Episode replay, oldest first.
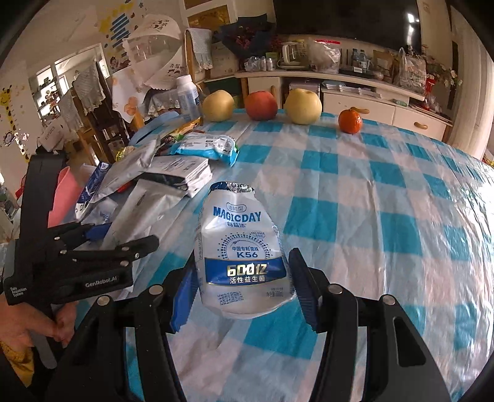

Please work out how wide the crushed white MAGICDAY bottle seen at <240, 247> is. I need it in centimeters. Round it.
Probably around 5 centimetres.
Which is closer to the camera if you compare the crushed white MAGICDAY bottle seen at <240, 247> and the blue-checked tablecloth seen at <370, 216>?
The closer one is the crushed white MAGICDAY bottle.
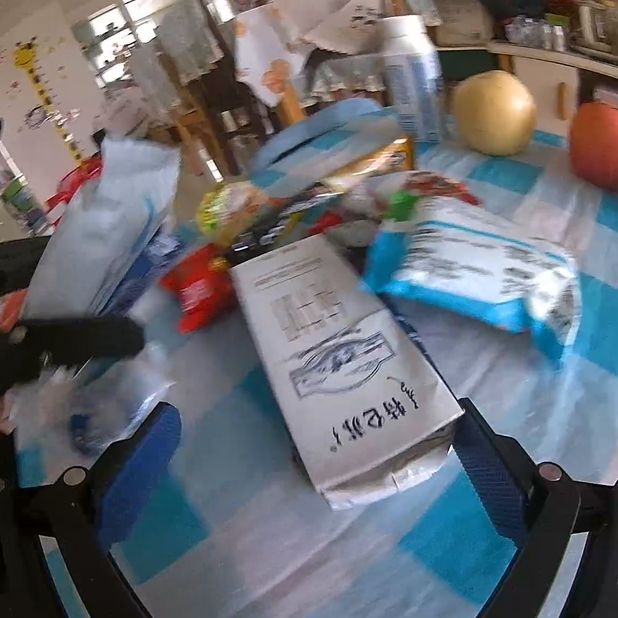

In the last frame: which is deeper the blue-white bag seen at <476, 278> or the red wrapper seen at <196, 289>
the red wrapper
